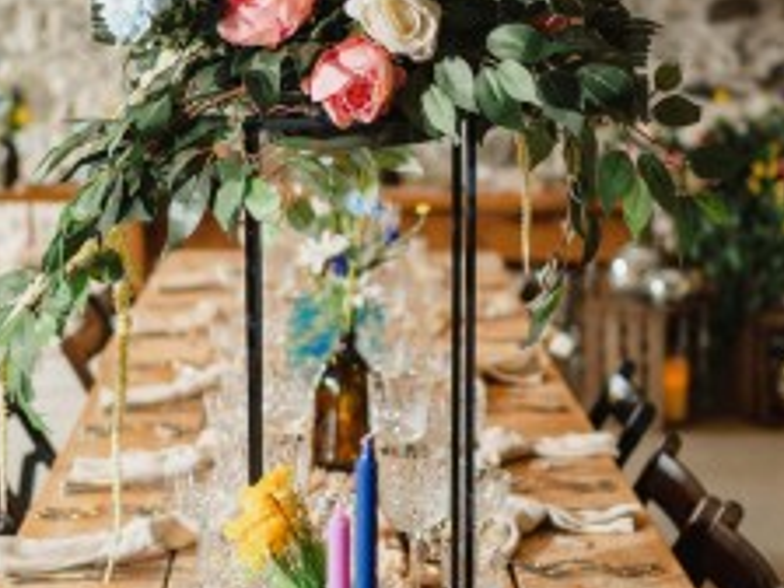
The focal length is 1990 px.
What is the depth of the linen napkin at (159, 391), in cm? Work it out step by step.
Opposite edges: (100, 406), (221, 374)
True size ≈ 26.1 cm
Size in the image = sqrt((221 - 100)^2 + (406 - 374)^2) = 125 px
Depth = focal length * true size / size in the image = 1990 * 26.1 / 125 = 415.5 cm
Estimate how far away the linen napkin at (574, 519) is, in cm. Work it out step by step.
Opposite edges: (512, 516), (639, 523)
True size ≈ 20.2 cm
Size in the image = sqrt((639 - 512)^2 + (523 - 516)^2) = 127 px
Depth = focal length * true size / size in the image = 1990 * 20.2 / 127 = 316.5 cm
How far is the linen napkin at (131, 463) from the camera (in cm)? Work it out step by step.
Opposite edges: (66, 482), (214, 454)
True size ≈ 26.2 cm
Size in the image = sqrt((214 - 66)^2 + (482 - 454)^2) = 151 px
Depth = focal length * true size / size in the image = 1990 * 26.2 / 151 = 345.3 cm
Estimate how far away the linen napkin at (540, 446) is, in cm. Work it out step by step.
Opposite edges: (480, 446), (616, 446)
True size ≈ 24.7 cm
Size in the image = 616 - 480 = 136 px
Depth = focal length * true size / size in the image = 1990 * 24.7 / 136 = 361.4 cm
